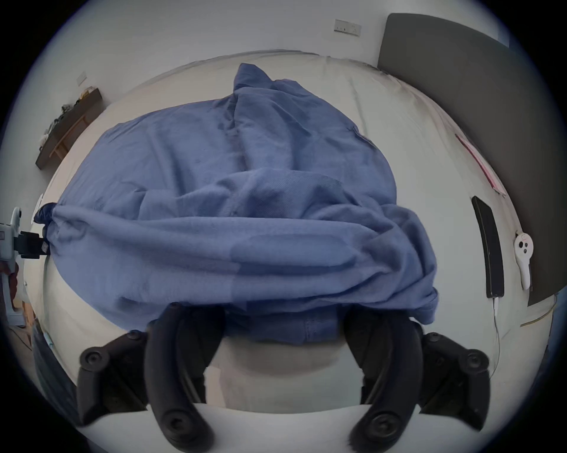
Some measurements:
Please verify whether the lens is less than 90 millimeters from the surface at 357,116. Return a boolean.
false

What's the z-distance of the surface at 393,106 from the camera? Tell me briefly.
Somewhere near 254 millimeters.

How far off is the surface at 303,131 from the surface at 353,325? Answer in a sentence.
The distance is about 192 millimeters.

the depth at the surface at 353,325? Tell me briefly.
Estimated at 88 millimeters.

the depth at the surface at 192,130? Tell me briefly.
Roughly 181 millimeters.

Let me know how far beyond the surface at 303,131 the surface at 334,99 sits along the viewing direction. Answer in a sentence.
My estimate is 57 millimeters.

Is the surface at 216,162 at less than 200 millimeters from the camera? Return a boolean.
true

